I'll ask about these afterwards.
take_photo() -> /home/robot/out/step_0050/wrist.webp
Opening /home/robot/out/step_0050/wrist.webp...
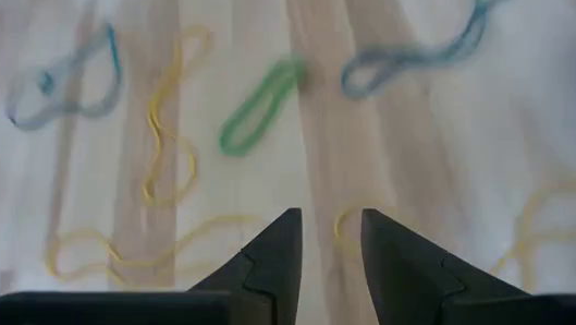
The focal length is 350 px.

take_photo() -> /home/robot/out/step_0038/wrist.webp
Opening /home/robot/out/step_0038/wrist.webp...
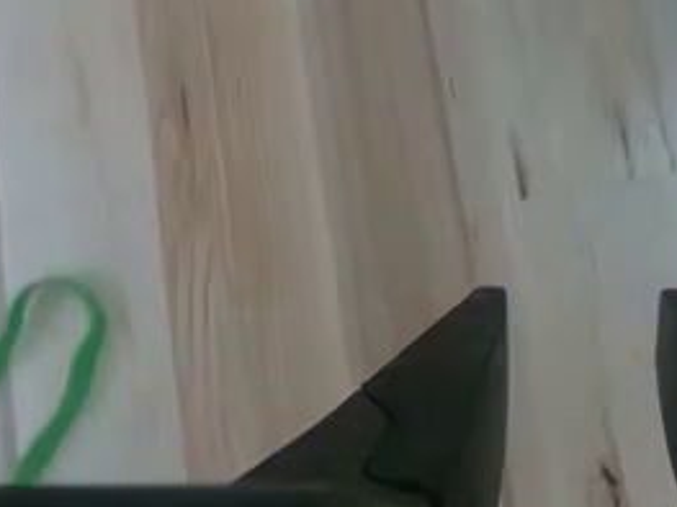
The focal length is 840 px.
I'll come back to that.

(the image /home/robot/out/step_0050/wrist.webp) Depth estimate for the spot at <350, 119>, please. 217mm
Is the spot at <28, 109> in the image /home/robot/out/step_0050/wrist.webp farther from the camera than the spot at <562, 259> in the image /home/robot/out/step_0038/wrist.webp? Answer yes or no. yes
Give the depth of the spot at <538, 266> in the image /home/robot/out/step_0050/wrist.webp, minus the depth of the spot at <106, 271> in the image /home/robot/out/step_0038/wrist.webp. -70mm
